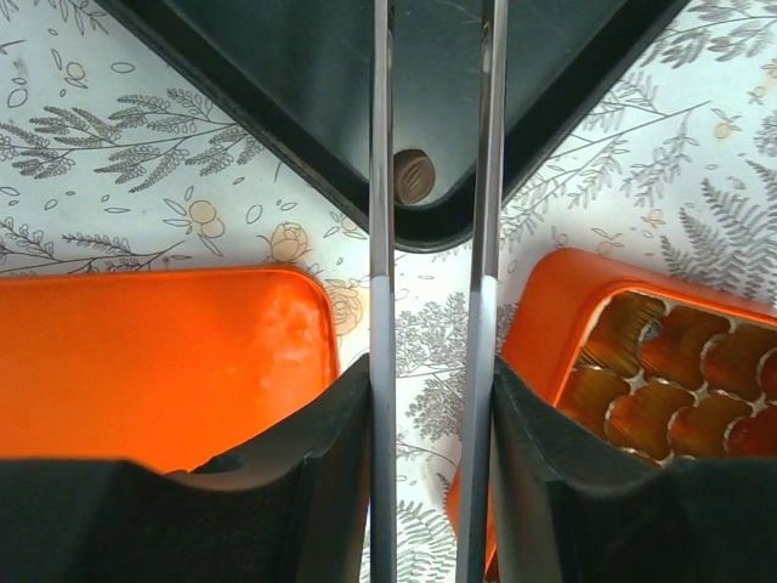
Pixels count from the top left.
In the image, the sideways direction toward the glossy orange plastic tray @ [143, 367] for the gripper is left.
Centring the orange box @ [690, 373] horizontally in the photo means moving it to the left.
